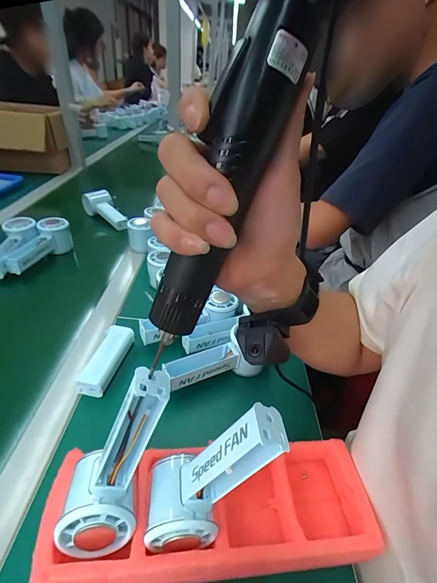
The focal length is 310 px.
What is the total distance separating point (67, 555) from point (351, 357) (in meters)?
0.32

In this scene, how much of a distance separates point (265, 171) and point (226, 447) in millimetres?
189

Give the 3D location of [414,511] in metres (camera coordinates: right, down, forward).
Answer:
(0.146, 0.164, 0.222)

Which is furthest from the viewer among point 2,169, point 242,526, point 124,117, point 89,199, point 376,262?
point 124,117

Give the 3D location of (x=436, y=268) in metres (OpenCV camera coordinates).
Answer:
(0.168, -0.018, 0.234)

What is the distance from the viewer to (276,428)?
0.21 metres

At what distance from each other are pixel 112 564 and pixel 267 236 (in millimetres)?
263

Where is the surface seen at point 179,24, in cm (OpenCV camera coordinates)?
(-9.0, -62.6, 75.2)

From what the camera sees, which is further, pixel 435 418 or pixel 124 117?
pixel 124 117

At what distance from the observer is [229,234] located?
0.18 metres

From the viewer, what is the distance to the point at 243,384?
42.3 centimetres

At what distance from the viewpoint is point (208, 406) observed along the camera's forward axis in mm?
408

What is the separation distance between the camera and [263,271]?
0.708 ft

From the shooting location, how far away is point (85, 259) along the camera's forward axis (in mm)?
1455

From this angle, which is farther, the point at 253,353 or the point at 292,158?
the point at 253,353

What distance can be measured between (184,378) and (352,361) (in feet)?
0.66

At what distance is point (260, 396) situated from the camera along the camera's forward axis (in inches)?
16.70

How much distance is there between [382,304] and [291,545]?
0.23m

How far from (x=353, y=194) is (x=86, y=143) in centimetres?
153.5

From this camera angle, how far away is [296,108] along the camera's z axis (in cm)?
18.2

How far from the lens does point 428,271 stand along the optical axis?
9.59 inches

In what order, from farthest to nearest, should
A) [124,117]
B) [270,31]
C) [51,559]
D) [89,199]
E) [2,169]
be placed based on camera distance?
[124,117], [2,169], [89,199], [51,559], [270,31]

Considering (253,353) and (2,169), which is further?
(2,169)
